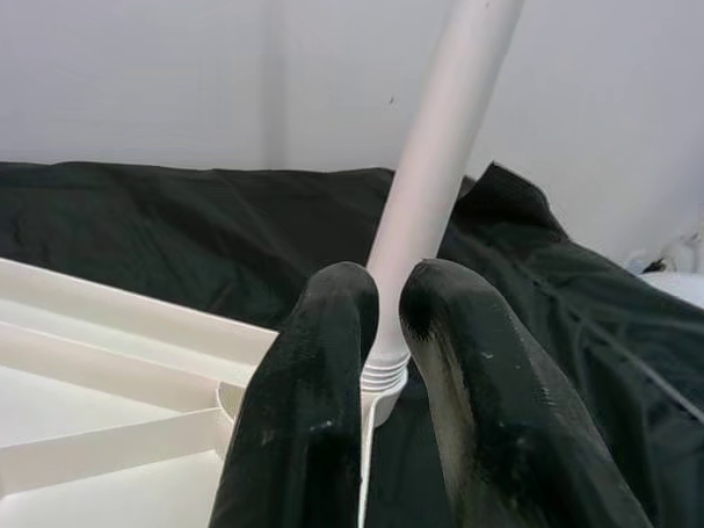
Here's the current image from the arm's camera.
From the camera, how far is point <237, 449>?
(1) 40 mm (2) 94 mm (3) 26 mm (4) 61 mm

4

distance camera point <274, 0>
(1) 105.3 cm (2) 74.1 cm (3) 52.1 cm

3

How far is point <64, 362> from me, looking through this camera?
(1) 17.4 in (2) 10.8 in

2

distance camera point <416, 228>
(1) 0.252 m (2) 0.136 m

1

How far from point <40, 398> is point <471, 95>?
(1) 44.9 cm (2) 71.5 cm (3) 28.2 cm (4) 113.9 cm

3

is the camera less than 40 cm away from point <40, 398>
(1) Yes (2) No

1

